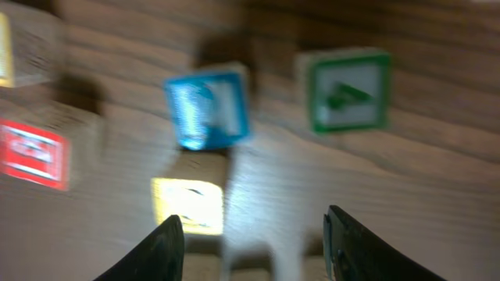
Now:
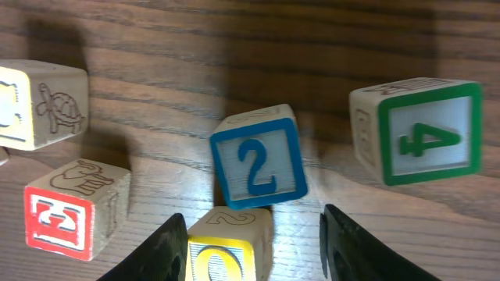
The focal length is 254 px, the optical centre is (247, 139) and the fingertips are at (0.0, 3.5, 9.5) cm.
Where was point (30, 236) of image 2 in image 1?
[5, 164]
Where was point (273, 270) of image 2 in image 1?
[226, 210]
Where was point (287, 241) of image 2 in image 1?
[237, 185]
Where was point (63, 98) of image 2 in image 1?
[40, 42]
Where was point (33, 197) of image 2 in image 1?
[9, 129]
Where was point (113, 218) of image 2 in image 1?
[87, 157]
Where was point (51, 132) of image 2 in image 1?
[27, 73]
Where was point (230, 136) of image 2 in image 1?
[183, 84]
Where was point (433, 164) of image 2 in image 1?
[351, 119]
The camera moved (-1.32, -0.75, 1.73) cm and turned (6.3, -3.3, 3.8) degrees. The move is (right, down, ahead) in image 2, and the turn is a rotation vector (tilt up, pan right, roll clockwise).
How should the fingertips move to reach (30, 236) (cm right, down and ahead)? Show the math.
Same point in image 1: (5, 164)
Lens distortion: small
Without the rotation = (5, 164) rotated by (-6.3, 3.3, -3.8) degrees = (30, 206)
Shift in y = 206 − 236 = -30 px
Pixels from centre = 206 − 139 = 67 px
Depth = (focal length × move down − pixels from centre × move ahead) ÷ shift = (254 × (-0.75) − 67 × 1.73) ÷ (-30) = (-190.5 − 115.91) ÷ (-30) = -306.41 ÷ (-30) = 10.2 cm
Right of the camera = (x − centre x) × depth ÷ focal length = (30 − 247) × 10.2 ÷ 254 = -8.7 cm
Down from the camera = (y − centre y) × depth ÷ focal length = (236 − 139) × 10.2 ÷ 254 = 3.9 cm
Offset = (right, down, depth) − fingertips = (-8.7, 3.9, 10.2) − (0.0, 3.5, 9.5) = (-8.7, 0.4, 0.7) cm
If I closed now, would that point be between the fingertips? no
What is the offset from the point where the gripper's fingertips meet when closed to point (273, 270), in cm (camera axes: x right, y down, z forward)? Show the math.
Same point in image 1: (226, 210)
Lens distortion: small
Without the rotation = (226, 210) rotated by (-6.3, 3.3, -3.8) degrees = (246, 242)
Shift in y = 242 − 270 = -28 px
Pixels from centre = 242 − 139 = 103 px
Depth = (focal length × move down − pixels from centre × move ahead) ÷ shift = (254 × (-0.75) − 103 × 1.73) ÷ (-28) = (-190.5 − 178.19) ÷ (-28) = -368.69 ÷ (-28) = 13.2 cm
Right of the camera = (x − centre x) × depth ÷ focal length = (273 − 247) × 13.2 ÷ 254 = 1.4 cm
Down from the camera = (y − centre y) × depth ÷ focal length = (270 − 139) × 13.2 ÷ 254 = 6.8 cm
Offset = (right, down, depth) − fingertips = (1.4, 6.8, 13.2) − (0.0, 3.5, 9.5) = (1.4, 3.3, 3.7) cm
If I closed now, would that point be between the fingertips? no
